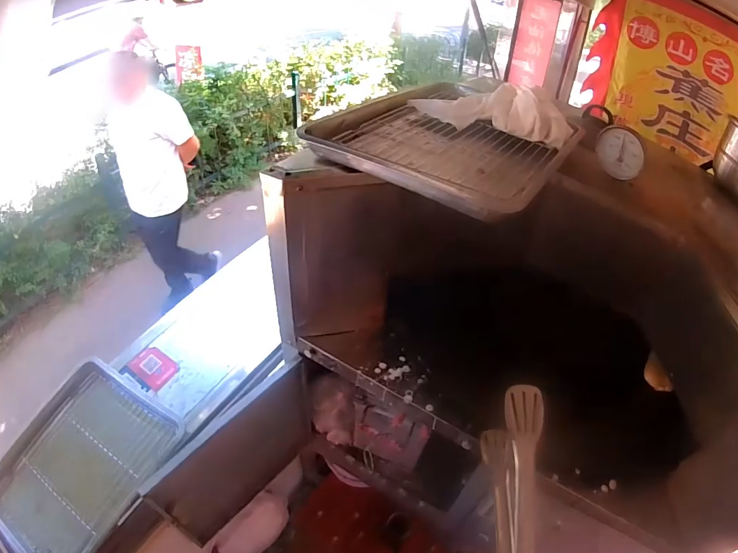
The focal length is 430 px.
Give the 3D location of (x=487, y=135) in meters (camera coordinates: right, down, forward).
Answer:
(0.209, -0.257, 0.721)

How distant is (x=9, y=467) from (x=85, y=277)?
288.9cm

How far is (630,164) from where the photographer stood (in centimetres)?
65.5

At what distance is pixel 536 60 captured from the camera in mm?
1475

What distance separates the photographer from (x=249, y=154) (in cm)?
467.7

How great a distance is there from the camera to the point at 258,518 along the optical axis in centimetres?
93.2

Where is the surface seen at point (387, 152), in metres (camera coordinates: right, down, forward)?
(0.028, -0.190, 0.636)

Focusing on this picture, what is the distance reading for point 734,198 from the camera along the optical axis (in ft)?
2.76

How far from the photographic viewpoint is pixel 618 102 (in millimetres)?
1347

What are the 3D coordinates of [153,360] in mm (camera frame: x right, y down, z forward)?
(-504, 182, 904)

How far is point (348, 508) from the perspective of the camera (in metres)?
1.21

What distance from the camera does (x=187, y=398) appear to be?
82.6cm

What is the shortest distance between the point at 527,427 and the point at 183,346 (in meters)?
0.82

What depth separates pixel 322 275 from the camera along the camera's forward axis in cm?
69.0

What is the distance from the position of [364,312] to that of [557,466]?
17.40 inches
